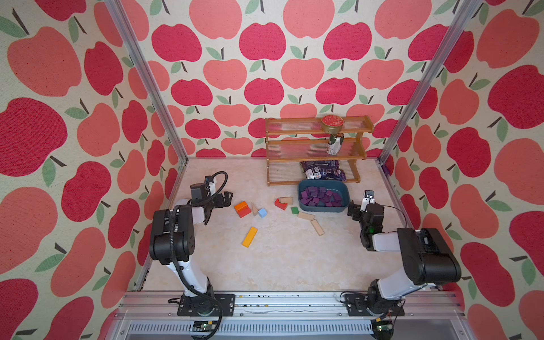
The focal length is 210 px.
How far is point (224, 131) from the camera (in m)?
1.133
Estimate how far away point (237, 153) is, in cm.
125.4
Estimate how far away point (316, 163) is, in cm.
112.4
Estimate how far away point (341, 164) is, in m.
1.185
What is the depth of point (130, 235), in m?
0.804
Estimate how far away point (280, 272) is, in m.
0.832
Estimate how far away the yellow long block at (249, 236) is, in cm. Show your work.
Edges: (244, 246), (254, 227)
Actual span ≈ 9.1 cm
Apparent span = √((254 - 244)² + (246 - 227)²) = 21 px
Distance from the camera = focal length × actual span / apparent span = 210 × 9.1 / 21 = 91.0 cm
